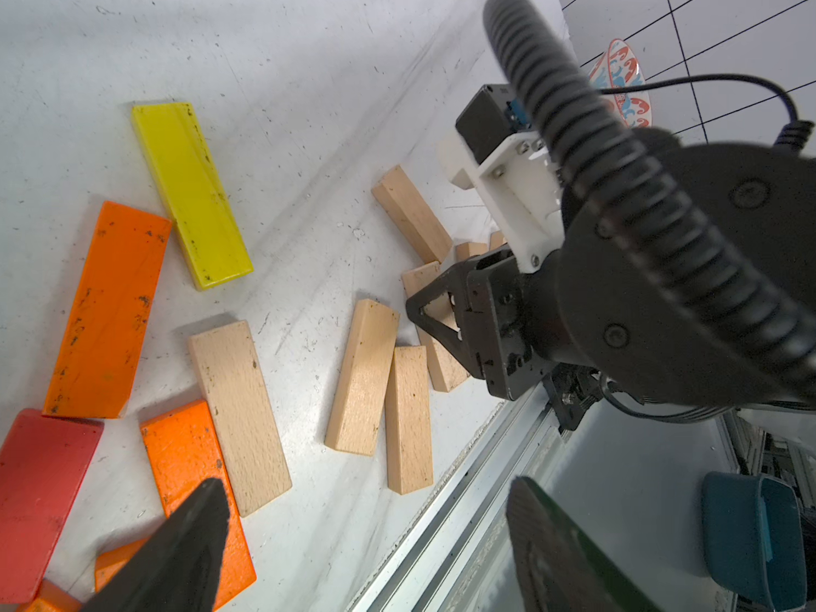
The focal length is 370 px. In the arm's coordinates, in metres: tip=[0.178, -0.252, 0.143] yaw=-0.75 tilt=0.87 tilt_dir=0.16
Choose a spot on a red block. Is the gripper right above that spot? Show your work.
Red block: pixel (13, 523)
Spot straight below the gripper: (228, 428)
Gap right in the picture ~ -0.077 m
Gap up in the picture ~ -0.025 m
Picture right, in the arm's axes = (cos(yaw), sin(yaw)) = (cos(-0.75), sin(-0.75)) = (0.732, -0.682)
Picture up, in the arm's axes = (-sin(yaw), cos(yaw)) = (0.682, 0.732)
Move = gap right * picture right + gap up * picture up = -0.077 * (0.732, -0.682) + (-0.025) * (0.682, 0.732) = (-0.073, 0.034) m
Goal = tip + move = (0.178, -0.252) + (-0.073, 0.034) = (0.105, -0.218) m
Distance to move = sqrt((-0.073)**2 + 0.034**2) = 0.081 m
Lined up (within 0.02 m)? 0.081 >= 0.02, so no
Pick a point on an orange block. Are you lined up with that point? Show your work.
Orange block: pixel (94, 373)
Spot straight below the gripper: (228, 428)
Gap right in the picture ~ -0.056 m
Gap up in the picture ~ 0.027 m
Picture right, in the arm's axes = (cos(yaw), sin(yaw)) = (cos(-0.75), sin(-0.75)) = (0.732, -0.682)
Picture up, in the arm's axes = (-sin(yaw), cos(yaw)) = (0.682, 0.732)
Move = gap right * picture right + gap up * picture up = -0.056 * (0.732, -0.682) + 0.027 * (0.682, 0.732) = (-0.023, 0.058) m
Goal = tip + move = (0.178, -0.252) + (-0.023, 0.058) = (0.155, -0.194) m
Distance to move = sqrt((-0.023)**2 + 0.058**2) = 0.062 m
Lined up (within 0.02 m)? 0.062 >= 0.02, so no
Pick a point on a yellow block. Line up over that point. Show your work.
Yellow block: pixel (167, 124)
Spot straight below the gripper: (228, 428)
Gap right in the picture ~ -0.038 m
Gap up in the picture ~ 0.141 m
Picture right, in the arm's axes = (cos(yaw), sin(yaw)) = (cos(-0.75), sin(-0.75)) = (0.732, -0.682)
Picture up, in the arm's axes = (-sin(yaw), cos(yaw)) = (0.682, 0.732)
Move = gap right * picture right + gap up * picture up = -0.038 * (0.732, -0.682) + 0.141 * (0.682, 0.732) = (0.068, 0.129) m
Goal = tip + move = (0.178, -0.252) + (0.068, 0.129) = (0.246, -0.123) m
Distance to move = sqrt(0.068**2 + 0.129**2) = 0.146 m
Lined up already (within 0.02 m)? 0.146 >= 0.02, so no
